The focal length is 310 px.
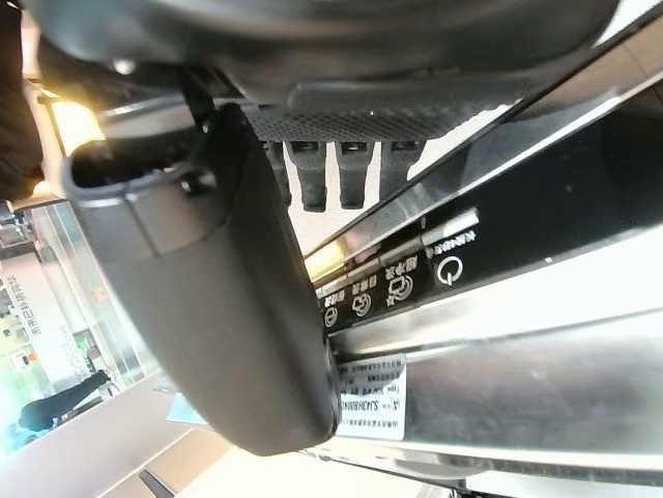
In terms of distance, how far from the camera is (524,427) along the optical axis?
76 mm

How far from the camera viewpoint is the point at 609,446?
6.3 cm

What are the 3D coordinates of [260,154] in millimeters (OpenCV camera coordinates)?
(-14, -21, 62)

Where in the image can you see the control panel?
(414, 285)

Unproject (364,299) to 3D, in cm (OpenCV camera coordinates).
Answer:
(1.2, 1.4, 11.0)

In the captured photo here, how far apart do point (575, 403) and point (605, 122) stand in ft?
0.199

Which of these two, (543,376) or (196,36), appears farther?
(543,376)

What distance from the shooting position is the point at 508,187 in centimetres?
7.3

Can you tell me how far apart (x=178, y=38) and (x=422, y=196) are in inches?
2.83

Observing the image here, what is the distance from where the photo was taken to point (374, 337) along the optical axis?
105 millimetres

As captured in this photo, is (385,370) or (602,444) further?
(385,370)

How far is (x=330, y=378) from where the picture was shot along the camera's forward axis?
92 millimetres

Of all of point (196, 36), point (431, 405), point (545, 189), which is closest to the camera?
point (196, 36)

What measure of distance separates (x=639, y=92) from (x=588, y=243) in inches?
1.14

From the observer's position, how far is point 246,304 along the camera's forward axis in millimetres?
61

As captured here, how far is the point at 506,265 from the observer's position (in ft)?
0.248

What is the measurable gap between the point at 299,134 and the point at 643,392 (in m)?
0.096

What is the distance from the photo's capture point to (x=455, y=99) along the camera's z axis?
0.066 m
